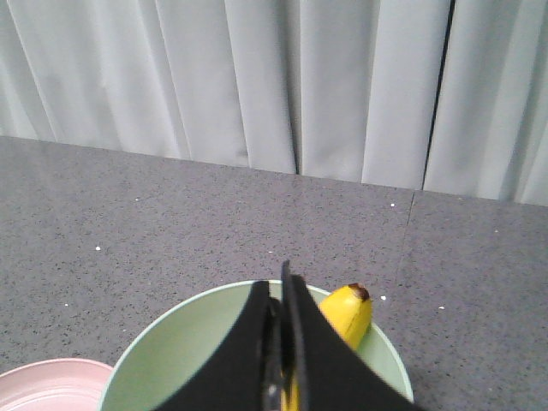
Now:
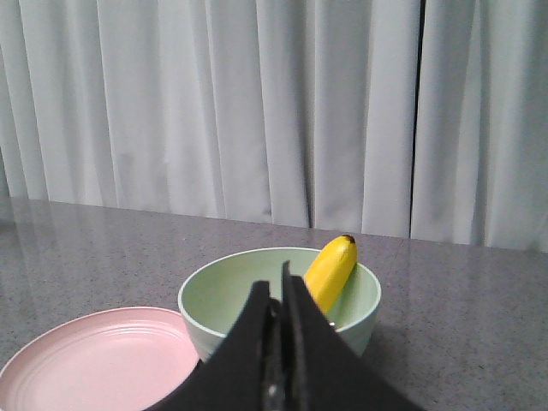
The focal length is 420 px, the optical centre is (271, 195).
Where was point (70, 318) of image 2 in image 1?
out of view
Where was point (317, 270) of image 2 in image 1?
hidden
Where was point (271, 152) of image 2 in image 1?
[242, 79]
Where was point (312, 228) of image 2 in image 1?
[300, 175]
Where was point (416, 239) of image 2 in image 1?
[431, 191]
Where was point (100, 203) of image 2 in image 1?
[33, 135]
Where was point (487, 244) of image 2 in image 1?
[522, 200]
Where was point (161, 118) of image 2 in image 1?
[88, 25]
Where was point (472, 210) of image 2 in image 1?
[508, 158]
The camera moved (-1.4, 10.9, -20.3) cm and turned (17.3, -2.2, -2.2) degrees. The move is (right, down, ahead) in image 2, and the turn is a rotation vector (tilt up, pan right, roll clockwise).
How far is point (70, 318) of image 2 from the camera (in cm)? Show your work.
Match in image 1: out of view, so can't triangulate
Depth ≈ 56.9 cm
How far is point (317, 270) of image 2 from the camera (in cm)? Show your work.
Match in image 1: hidden, so can't triangulate
Depth ≈ 45.3 cm
